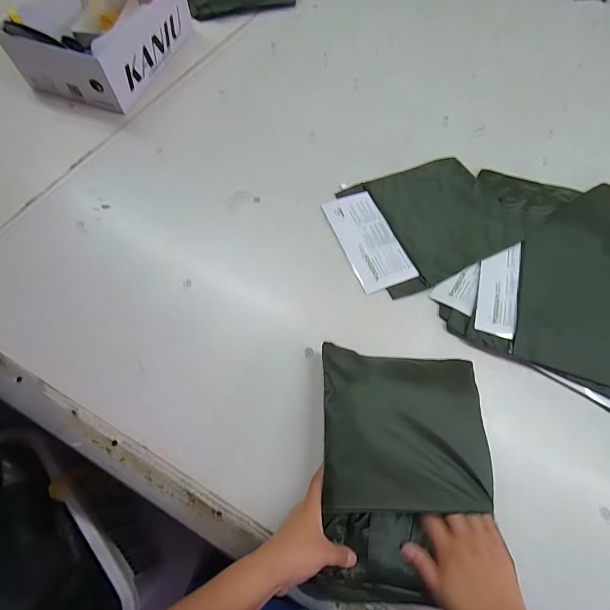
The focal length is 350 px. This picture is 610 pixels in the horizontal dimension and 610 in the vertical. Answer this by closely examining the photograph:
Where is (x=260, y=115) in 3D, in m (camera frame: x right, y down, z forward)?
(-0.101, -0.446, 0.815)

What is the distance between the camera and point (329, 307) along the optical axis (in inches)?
23.90

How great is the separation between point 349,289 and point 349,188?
0.234 m

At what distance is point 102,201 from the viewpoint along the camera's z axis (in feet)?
2.299

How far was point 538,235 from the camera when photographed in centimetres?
65.4

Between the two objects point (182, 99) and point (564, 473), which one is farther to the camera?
point (182, 99)

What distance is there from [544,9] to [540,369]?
1.212m

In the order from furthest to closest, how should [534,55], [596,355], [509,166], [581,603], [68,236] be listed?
[534,55]
[509,166]
[68,236]
[596,355]
[581,603]

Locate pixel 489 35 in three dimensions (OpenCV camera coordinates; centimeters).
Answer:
(55.5, -80.4, 98.8)

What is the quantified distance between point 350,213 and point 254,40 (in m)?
0.614

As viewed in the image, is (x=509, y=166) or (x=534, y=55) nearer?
(x=509, y=166)

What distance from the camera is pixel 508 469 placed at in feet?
1.728

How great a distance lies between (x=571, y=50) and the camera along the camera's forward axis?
94.1cm

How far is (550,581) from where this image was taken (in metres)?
0.478

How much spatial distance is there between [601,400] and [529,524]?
0.232 meters

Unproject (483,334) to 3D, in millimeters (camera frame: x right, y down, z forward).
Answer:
(302, 50, 570)

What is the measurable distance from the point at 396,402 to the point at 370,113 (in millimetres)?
682

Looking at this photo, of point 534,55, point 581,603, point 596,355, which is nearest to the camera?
point 581,603

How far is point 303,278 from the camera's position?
63.1 cm

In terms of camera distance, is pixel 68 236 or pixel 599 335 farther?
pixel 68 236

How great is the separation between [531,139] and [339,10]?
0.670 meters

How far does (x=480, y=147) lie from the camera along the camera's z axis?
0.785m

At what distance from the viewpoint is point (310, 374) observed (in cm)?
55.7
